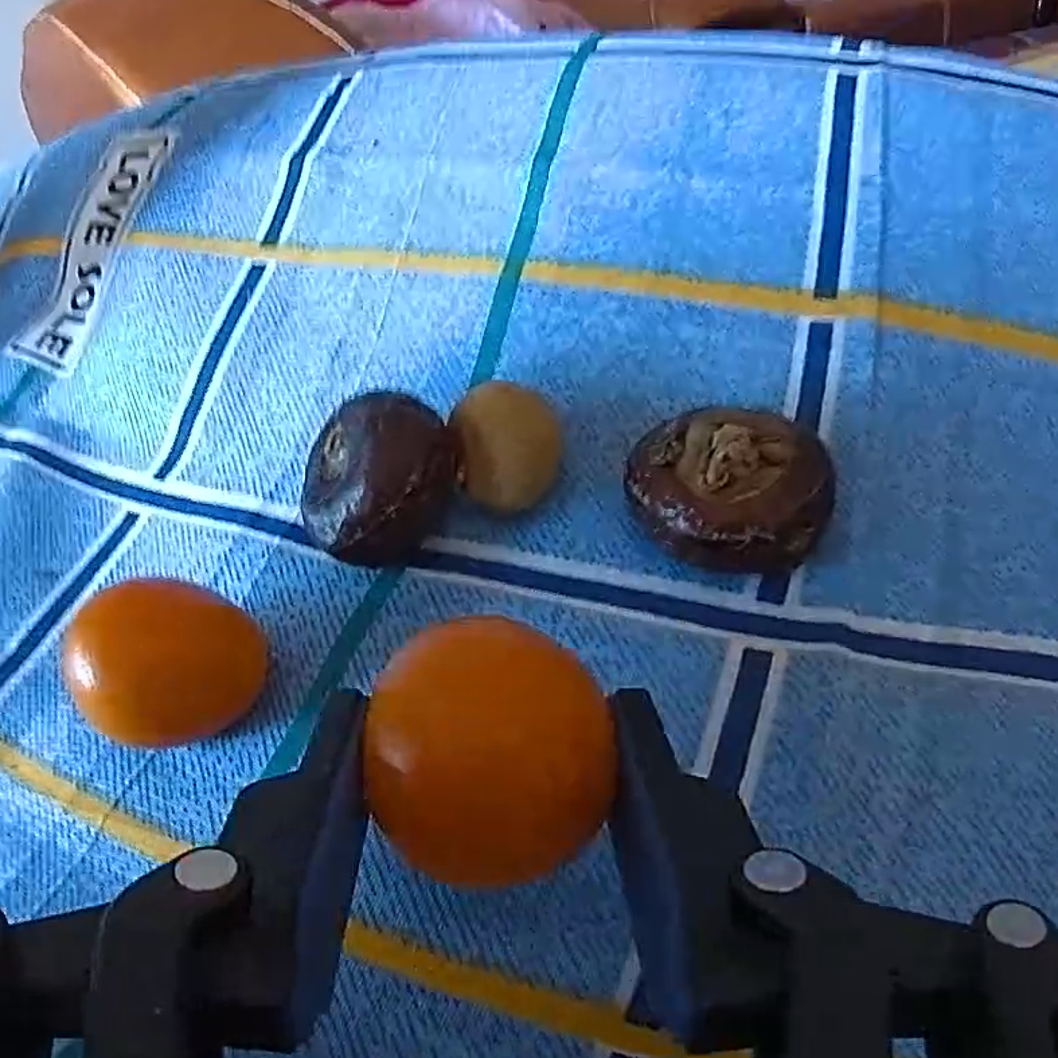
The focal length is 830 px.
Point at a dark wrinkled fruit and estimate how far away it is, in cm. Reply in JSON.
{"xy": [385, 467], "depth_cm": 16.1}
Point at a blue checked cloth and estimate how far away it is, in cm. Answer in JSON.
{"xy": [1049, 340], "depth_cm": 15.7}
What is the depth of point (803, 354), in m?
0.177
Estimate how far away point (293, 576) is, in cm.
18.1
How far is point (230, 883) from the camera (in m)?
0.073
